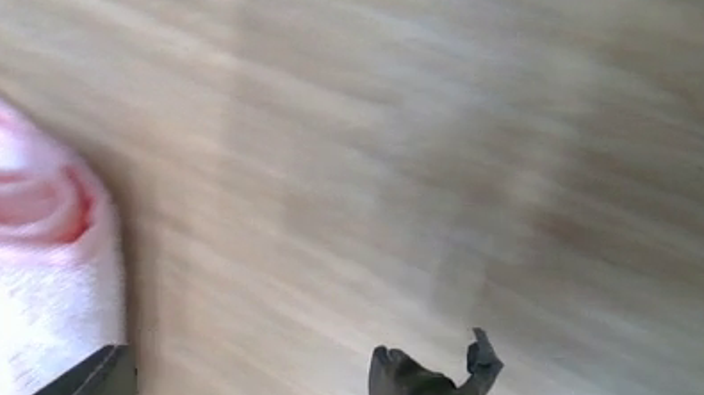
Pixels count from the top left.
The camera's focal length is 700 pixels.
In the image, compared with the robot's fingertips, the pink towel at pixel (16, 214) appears higher.
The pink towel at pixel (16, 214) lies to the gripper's left.
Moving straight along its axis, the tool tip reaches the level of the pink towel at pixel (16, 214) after 7 cm.
